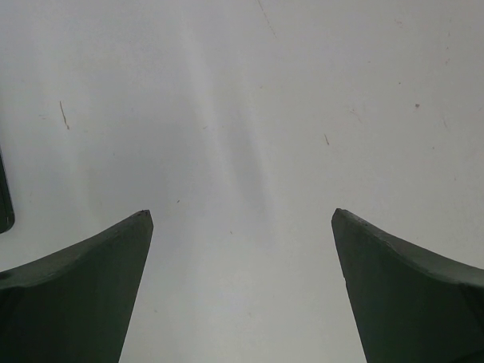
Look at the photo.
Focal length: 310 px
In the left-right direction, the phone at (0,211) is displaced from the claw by 20.3 centimeters left.
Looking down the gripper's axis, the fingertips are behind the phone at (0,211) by 6.0 centimeters.
